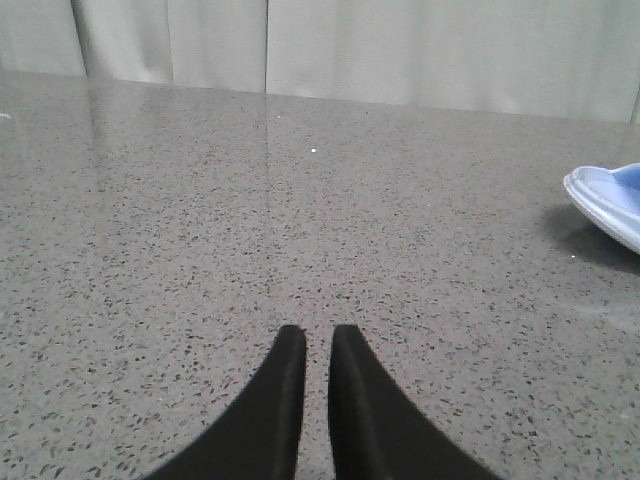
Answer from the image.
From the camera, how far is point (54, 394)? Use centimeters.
18.8 centimeters, roughly.

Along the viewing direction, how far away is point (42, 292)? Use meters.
Approximately 0.242 meters.

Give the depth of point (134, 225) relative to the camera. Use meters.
Depth: 0.305 meters.

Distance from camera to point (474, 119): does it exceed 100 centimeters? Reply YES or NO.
NO

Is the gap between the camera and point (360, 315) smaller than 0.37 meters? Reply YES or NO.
YES

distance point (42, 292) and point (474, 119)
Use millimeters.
Approximately 467 millimeters.

